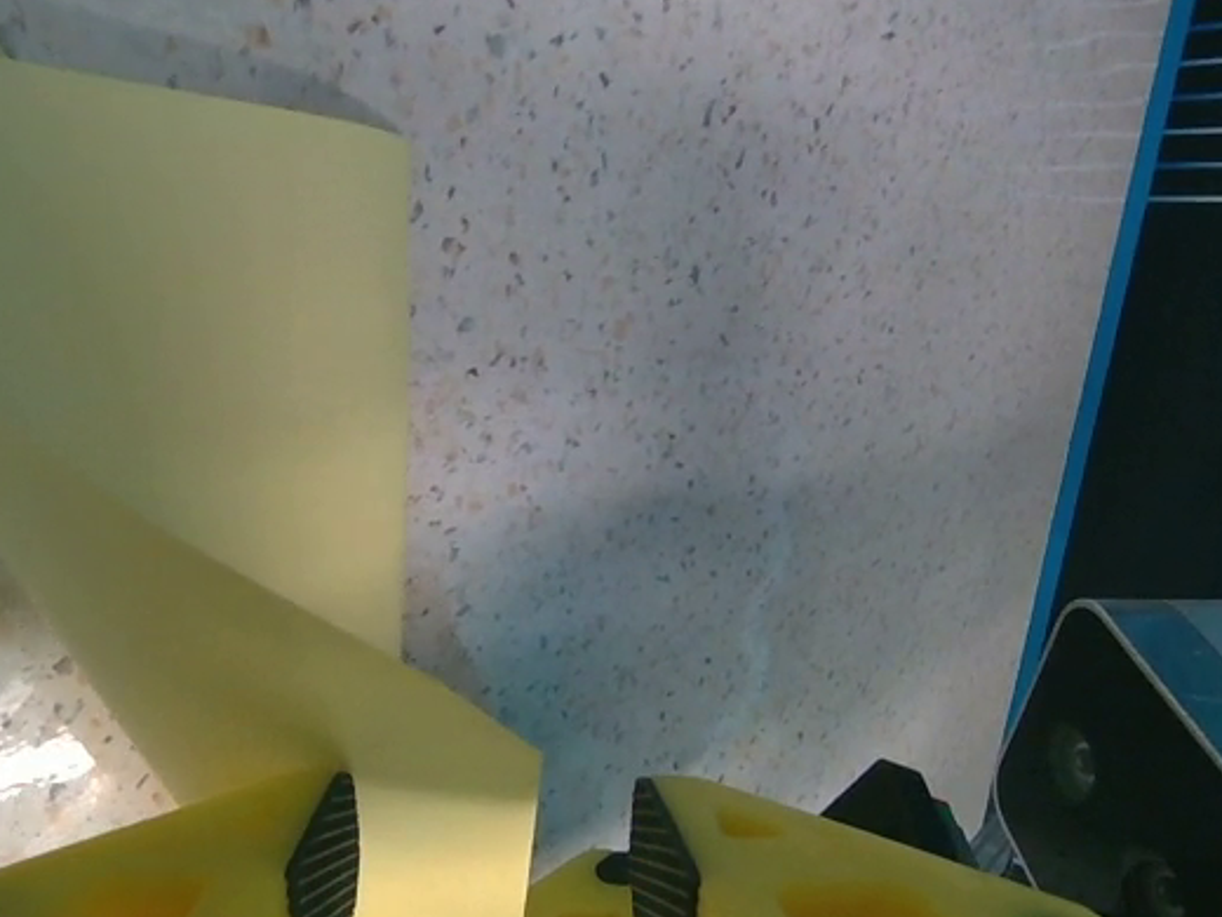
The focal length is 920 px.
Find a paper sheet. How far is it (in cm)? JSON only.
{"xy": [123, 299], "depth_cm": 10.4}
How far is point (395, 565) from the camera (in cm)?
14.8
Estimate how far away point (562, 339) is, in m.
0.168
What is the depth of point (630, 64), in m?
0.165
